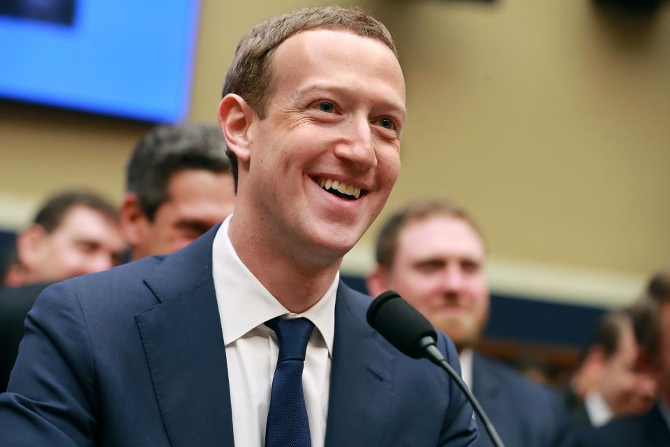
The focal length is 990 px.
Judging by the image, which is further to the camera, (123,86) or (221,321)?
(123,86)

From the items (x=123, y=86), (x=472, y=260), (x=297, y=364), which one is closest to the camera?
(x=297, y=364)

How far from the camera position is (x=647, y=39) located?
7.30m

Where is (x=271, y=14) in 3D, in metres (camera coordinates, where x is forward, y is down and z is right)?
(6.63, -1.40, -0.43)

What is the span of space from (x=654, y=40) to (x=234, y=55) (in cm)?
574

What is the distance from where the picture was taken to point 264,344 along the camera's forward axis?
2035 millimetres

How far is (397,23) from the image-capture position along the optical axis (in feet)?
22.5

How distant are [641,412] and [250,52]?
4152 mm

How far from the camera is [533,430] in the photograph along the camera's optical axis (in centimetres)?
379

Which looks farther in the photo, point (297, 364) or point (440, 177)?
point (440, 177)

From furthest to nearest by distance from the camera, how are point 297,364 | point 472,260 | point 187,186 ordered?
point 472,260, point 187,186, point 297,364

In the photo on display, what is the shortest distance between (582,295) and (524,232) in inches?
24.2

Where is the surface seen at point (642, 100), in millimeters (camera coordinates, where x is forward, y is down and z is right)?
(7359, -915, 2283)

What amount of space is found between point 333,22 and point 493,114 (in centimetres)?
517

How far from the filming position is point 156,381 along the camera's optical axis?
6.14 ft

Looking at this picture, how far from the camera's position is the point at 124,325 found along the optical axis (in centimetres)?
191

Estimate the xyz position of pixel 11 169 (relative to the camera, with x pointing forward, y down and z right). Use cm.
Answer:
(620, -34, -203)

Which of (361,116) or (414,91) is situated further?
(414,91)

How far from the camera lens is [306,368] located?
207cm

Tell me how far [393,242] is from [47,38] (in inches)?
121

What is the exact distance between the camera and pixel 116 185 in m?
6.37

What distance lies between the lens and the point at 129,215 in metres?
3.20

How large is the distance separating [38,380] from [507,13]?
5903 millimetres
